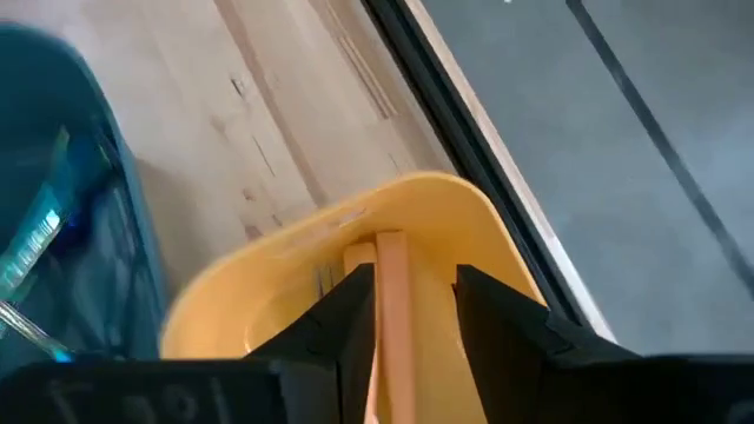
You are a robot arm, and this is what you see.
Prompt: Please give the three-axis offset from the jaws to the salmon-orange silverware handle located at <391, 293>. Reply in plain English.
Response: In the end effector's own frame, reaching the salmon-orange silverware handle located at <391, 293> takes a move of 0.7 cm to the left, 6.1 cm down and 8.6 cm forward.

Prompt: What advance is still needed to bring the fingertips level with the orange bin located at <442, 218>? Reply in plain English.
Response: The axial distance from the jaws to the orange bin located at <442, 218> is 8.6 cm.

Prompt: left or right to line up w/ the orange bin located at <442, 218>? Reply in plain English.
Response: To bring the tool in line with the orange bin located at <442, 218>, nudge it right.

